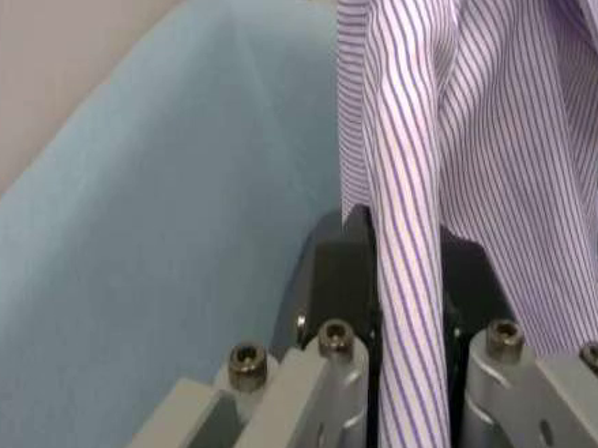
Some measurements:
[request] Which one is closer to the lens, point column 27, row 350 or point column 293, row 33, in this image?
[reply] Point column 27, row 350
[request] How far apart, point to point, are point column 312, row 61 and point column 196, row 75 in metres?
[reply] About 0.180 m
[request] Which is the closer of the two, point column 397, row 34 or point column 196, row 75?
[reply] Point column 397, row 34
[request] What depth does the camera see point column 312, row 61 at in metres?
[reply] About 0.717 m
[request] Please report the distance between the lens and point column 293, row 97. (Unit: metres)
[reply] About 0.751 m
